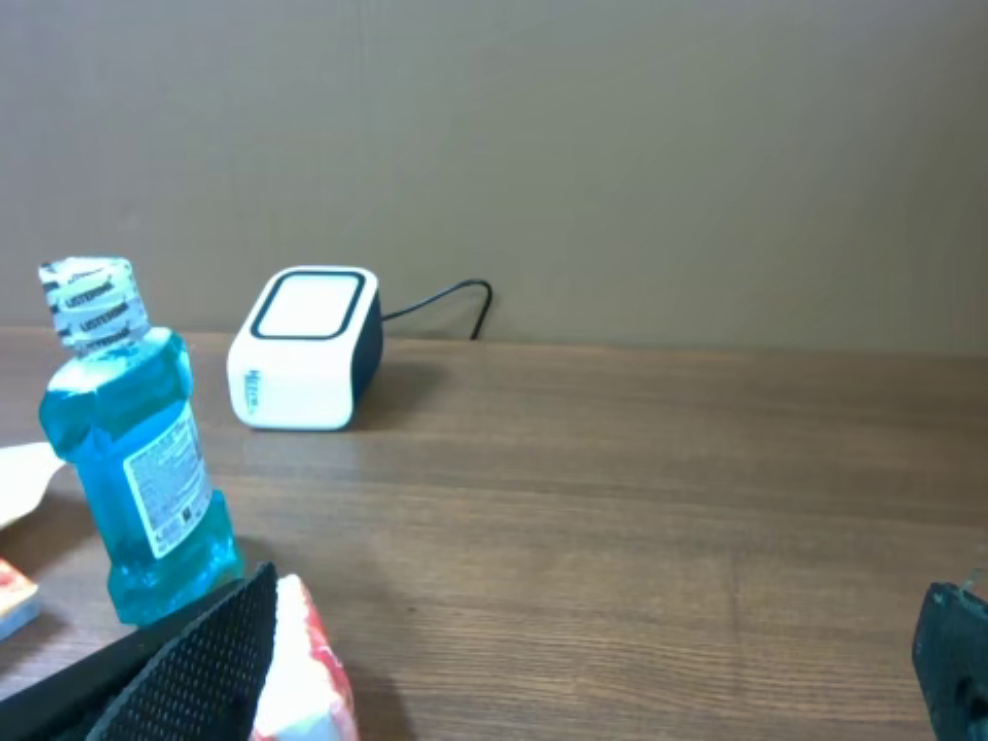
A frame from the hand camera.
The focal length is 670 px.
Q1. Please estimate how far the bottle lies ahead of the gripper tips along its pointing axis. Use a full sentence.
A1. The fingertips would come level with the bottle after a forward move of 6.7 inches.

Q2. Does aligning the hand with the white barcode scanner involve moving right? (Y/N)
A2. N.

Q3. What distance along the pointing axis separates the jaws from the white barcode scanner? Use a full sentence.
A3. The forward distance from the fingertips along the approach axis to the white barcode scanner is 14.3 inches.

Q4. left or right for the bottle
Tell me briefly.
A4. Measured against the claw, the bottle lies left.

